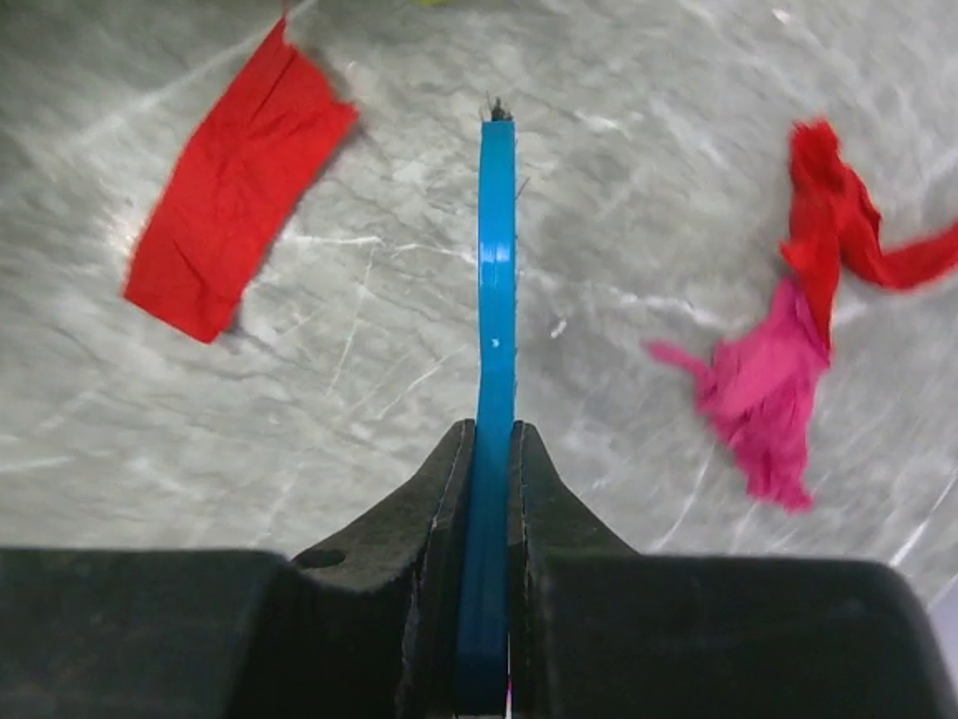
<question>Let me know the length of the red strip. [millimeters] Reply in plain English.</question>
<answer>Best guess, 115 mm.</answer>
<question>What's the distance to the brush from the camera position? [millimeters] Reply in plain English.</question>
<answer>Around 145 mm.</answer>
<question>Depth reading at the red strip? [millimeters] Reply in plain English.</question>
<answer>246 mm or so.</answer>
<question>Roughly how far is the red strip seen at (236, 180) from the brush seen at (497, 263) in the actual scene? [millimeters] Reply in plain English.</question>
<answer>The distance is about 150 mm.</answer>
